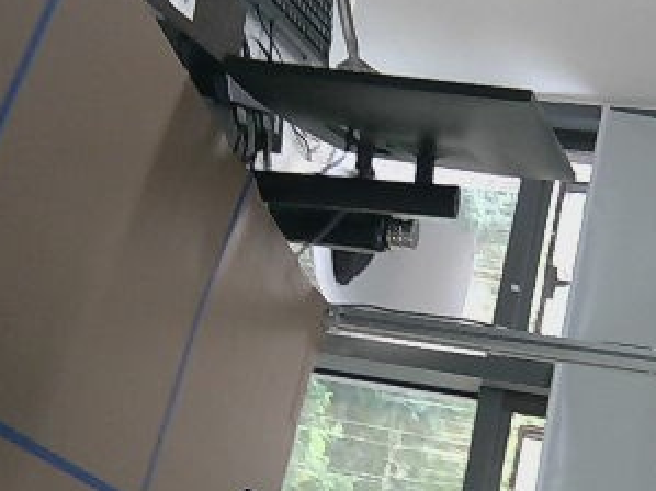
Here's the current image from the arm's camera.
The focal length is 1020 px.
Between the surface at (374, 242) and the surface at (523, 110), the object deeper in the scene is the surface at (374, 242).
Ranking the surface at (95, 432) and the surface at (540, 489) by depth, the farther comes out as the surface at (540, 489).
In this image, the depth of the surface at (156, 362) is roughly 41.0 inches.
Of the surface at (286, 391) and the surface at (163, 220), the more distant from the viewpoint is the surface at (286, 391).
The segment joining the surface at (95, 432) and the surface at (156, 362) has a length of 4.6 inches.
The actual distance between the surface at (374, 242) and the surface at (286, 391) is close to 9.4 inches.
